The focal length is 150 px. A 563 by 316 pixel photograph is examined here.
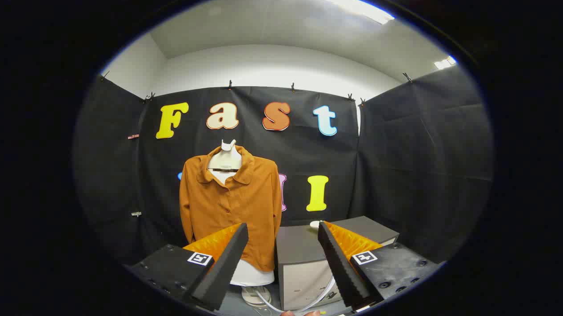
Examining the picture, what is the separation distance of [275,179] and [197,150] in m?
0.66

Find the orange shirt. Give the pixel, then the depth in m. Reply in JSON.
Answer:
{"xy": [230, 206], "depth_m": 0.524}

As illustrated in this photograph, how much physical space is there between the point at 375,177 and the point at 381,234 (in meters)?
0.60

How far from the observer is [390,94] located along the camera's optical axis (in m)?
0.79

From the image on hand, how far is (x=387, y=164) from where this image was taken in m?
0.83

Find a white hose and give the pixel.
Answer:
(317, 300)

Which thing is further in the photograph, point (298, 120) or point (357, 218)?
point (298, 120)

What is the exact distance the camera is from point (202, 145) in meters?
0.91

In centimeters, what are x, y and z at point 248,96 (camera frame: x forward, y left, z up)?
(101.2, 25.8, 54.2)

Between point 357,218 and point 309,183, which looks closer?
point 357,218

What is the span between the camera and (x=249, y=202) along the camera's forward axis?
1.775 ft

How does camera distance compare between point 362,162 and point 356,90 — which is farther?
point 356,90

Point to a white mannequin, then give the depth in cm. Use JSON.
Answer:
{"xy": [225, 159], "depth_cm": 57.2}

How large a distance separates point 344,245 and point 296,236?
56.7 centimetres

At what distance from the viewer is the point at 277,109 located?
1.04 meters

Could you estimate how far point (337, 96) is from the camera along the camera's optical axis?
1168 mm

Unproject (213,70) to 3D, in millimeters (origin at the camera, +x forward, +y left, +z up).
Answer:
(967, 607, 911)

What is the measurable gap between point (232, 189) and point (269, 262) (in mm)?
425

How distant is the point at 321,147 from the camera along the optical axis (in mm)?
1088

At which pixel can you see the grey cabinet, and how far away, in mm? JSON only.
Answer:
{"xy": [299, 260], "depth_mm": 372}

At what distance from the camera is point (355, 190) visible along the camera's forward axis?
1121 mm
